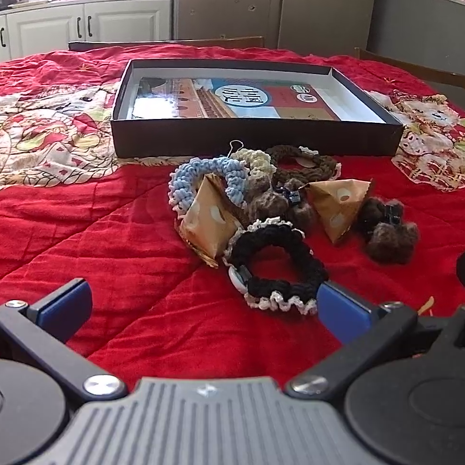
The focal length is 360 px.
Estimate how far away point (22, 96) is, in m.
0.47
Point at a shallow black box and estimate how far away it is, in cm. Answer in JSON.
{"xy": [255, 137], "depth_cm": 34.6}
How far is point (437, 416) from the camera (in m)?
0.04
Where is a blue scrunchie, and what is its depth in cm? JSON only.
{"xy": [233, 171], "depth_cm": 28.1}
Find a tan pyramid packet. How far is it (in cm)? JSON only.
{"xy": [210, 221], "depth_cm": 23.1}
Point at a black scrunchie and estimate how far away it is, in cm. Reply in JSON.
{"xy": [276, 264], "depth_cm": 23.7}
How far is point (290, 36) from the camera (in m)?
1.45
